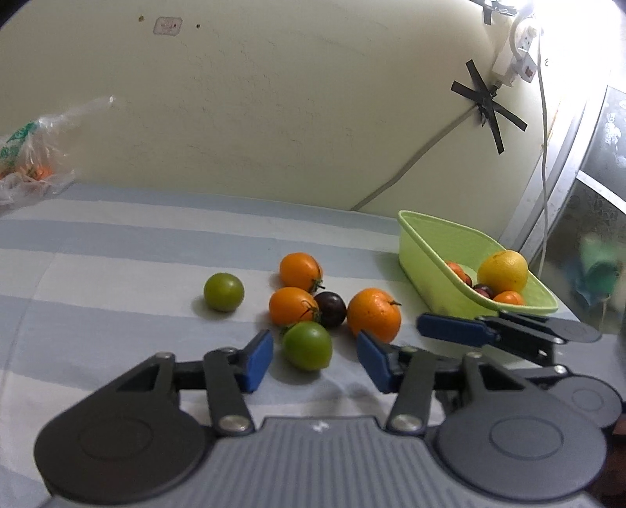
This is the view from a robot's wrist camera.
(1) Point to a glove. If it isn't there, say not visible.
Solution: not visible
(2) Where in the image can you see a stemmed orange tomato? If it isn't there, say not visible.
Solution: 292,306
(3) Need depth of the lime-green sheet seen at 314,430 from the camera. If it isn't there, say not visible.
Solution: not visible
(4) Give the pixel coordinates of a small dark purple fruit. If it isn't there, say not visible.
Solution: 331,309
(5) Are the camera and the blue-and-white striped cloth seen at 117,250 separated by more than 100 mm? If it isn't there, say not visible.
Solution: yes
